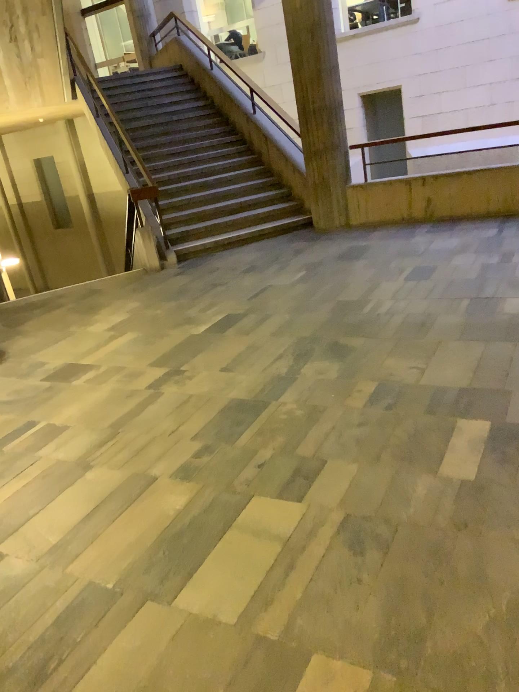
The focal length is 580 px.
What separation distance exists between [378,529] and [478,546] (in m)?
0.34

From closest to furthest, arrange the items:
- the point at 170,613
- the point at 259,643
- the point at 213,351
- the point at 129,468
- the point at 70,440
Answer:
the point at 259,643 → the point at 170,613 → the point at 129,468 → the point at 70,440 → the point at 213,351

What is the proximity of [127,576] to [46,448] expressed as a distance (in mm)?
1251

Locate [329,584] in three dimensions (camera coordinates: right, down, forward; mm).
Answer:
(232, 796, 1864)

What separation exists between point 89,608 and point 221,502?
2.10ft

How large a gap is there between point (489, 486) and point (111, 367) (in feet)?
8.90

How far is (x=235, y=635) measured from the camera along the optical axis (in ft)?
5.73

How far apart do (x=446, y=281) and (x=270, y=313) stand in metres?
1.40

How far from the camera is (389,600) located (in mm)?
1763

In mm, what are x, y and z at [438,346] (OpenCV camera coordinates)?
(1074, 45, 3438)

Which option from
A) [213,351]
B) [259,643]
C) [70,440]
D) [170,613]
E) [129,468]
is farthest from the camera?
[213,351]

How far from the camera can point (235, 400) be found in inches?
128

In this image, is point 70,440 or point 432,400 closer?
point 432,400

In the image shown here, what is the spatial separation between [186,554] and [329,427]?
976 millimetres

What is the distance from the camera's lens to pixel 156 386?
3604 mm

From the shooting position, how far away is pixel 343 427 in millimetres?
2764

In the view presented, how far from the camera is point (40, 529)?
2432 millimetres

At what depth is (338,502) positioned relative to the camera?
2.24 meters

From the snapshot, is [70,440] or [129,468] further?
[70,440]

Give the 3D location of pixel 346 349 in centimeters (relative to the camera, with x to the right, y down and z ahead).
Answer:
(56, 7, 365)

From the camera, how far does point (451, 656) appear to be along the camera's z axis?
1.56 m

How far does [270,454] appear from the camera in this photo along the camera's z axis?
8.72ft

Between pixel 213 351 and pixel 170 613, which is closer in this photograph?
pixel 170 613
